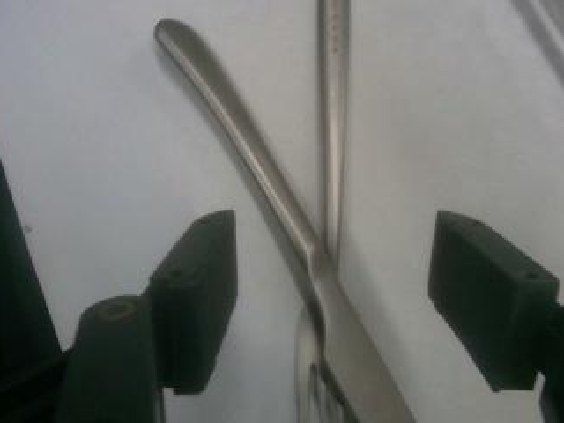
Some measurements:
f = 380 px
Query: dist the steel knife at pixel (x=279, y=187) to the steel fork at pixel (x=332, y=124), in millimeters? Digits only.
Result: 34
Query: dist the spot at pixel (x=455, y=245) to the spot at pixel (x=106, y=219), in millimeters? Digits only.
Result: 123
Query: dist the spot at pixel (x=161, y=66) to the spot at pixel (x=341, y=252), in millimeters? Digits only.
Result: 105
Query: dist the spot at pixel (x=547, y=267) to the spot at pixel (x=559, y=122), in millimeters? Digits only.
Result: 61
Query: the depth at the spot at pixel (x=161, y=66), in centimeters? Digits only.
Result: 15.9
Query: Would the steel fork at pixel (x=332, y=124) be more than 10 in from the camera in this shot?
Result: no
